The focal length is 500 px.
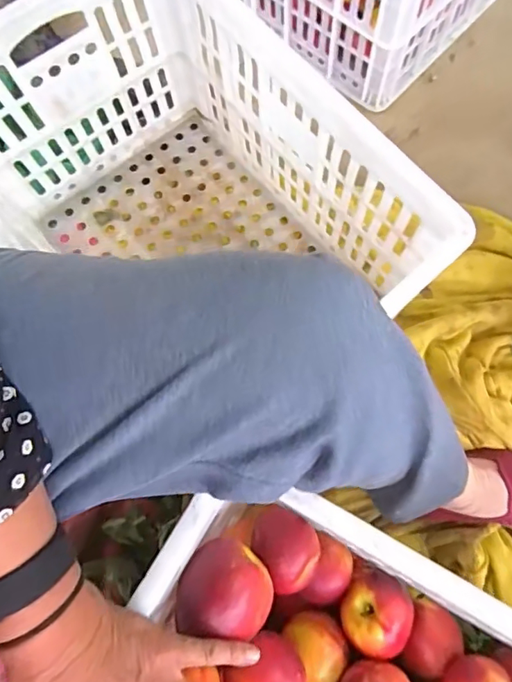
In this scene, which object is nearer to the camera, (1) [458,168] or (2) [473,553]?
(2) [473,553]

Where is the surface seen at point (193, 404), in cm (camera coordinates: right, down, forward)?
(-3.4, 3.4, 28.5)

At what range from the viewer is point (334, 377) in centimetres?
26.4

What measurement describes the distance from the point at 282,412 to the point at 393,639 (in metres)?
0.312

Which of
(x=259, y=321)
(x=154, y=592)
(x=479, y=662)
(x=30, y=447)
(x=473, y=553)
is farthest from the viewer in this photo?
(x=473, y=553)

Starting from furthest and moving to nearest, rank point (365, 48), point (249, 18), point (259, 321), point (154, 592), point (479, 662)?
point (365, 48), point (249, 18), point (479, 662), point (154, 592), point (259, 321)

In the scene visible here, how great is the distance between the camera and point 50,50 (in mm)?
575

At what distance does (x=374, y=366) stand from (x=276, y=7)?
2.742ft

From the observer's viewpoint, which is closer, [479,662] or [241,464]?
[241,464]

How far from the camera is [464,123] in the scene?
2.783 ft

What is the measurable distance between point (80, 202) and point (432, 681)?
0.761 metres

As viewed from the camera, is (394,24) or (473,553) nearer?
(473,553)

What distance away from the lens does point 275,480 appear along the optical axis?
321mm

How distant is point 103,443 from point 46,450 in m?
0.037

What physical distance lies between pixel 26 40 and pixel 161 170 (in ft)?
0.908

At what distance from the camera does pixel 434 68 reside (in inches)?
34.90

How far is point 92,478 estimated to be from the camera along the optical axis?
342mm

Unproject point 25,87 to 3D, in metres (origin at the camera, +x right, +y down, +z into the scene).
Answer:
(-0.270, -0.300, 0.592)

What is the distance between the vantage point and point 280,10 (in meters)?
0.850

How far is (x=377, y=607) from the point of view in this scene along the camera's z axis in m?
0.469

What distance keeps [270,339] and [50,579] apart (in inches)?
7.94

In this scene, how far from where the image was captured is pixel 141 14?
61.7 centimetres

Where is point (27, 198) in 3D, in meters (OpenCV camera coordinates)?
(-0.328, -0.209, 0.740)
